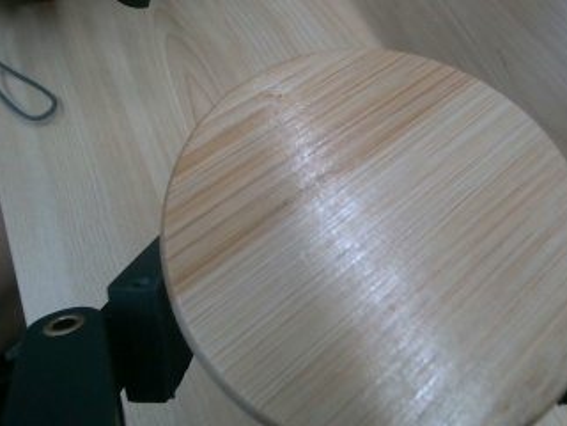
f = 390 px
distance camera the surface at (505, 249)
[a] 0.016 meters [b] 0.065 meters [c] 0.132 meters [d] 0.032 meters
[b]
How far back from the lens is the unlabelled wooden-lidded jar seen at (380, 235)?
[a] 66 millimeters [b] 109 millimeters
[a]
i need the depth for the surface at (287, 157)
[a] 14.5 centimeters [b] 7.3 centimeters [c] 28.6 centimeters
[b]
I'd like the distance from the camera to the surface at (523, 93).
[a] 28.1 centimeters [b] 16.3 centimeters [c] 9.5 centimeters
[a]
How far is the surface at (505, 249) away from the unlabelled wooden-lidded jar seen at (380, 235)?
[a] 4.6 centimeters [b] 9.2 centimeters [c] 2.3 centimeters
[c]
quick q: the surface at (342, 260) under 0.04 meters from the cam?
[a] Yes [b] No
[b]
